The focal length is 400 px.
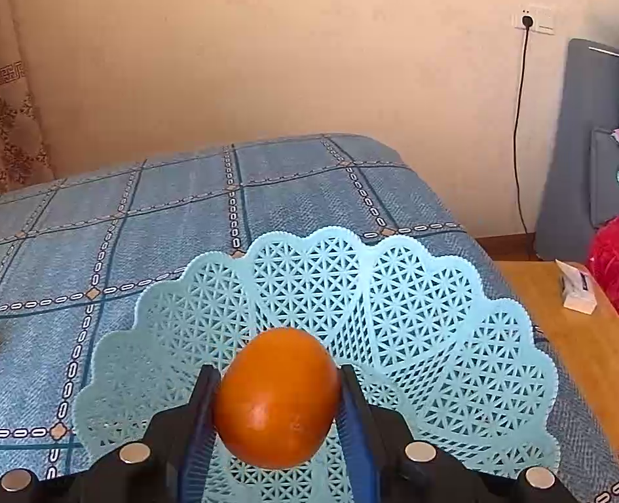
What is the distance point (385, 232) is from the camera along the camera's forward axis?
0.34 meters

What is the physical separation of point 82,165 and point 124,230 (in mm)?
925

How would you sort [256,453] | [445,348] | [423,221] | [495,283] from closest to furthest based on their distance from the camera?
[256,453]
[445,348]
[495,283]
[423,221]

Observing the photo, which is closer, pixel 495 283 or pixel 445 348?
pixel 445 348

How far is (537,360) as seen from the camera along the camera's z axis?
15.4 centimetres

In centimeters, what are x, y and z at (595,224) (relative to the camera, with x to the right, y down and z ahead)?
(98.3, -10.9, 112.8)

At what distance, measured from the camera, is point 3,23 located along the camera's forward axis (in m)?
0.73

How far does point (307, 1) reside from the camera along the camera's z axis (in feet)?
3.08

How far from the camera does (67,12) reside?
0.82 metres

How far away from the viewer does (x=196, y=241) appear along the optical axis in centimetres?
34.2

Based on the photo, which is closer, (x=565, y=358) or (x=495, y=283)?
(x=495, y=283)

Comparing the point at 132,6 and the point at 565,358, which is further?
the point at 132,6

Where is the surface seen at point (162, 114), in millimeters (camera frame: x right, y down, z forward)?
(-415, -399, 1059)

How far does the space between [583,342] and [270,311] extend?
87.2 centimetres

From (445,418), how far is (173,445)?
0.506 feet

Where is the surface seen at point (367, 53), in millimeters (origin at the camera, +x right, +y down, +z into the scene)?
(172, -563, 1042)

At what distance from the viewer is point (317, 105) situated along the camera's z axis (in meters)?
1.12

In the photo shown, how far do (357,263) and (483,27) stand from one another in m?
1.16

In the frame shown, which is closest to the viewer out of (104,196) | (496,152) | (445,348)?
(445,348)

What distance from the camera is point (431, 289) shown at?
0.723 feet

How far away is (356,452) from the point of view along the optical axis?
84mm

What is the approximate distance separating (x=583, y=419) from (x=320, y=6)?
1087 mm
